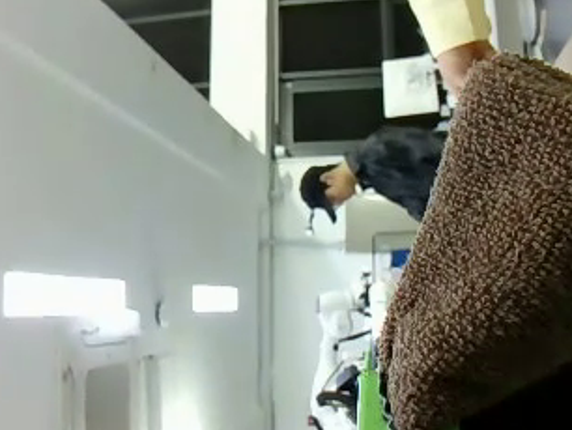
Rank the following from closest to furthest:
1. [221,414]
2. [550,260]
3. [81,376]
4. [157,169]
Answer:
1. [550,260]
2. [81,376]
3. [157,169]
4. [221,414]

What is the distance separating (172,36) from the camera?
6.012m

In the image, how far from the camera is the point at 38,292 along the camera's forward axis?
265.1 centimetres

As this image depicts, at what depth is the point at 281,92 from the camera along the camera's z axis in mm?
6445

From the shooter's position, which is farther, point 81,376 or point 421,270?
point 81,376

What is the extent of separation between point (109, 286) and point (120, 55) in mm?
1233

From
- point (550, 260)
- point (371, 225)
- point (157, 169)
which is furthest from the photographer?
point (371, 225)

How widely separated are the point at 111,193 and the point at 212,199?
5.291 ft

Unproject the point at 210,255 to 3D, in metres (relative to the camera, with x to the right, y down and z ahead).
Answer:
(-0.533, 0.284, 4.784)

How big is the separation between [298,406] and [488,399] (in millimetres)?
5979

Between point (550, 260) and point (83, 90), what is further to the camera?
point (83, 90)

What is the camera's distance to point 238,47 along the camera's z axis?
19.988 feet

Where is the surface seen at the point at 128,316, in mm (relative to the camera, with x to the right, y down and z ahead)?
(-822, 532, 3467)

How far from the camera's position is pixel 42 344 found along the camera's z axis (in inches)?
104.39

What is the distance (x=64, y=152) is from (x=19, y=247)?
1.821ft

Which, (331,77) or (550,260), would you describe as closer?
(550,260)

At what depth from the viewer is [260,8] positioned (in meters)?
6.043

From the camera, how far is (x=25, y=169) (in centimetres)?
260.0

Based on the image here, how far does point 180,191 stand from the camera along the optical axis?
4.331 meters

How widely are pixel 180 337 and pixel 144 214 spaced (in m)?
0.853

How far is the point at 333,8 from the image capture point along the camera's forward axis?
6352 millimetres

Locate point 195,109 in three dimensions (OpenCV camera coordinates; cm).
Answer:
(-63.1, -73.7, 469.3)

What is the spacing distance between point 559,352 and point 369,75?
254.76 inches
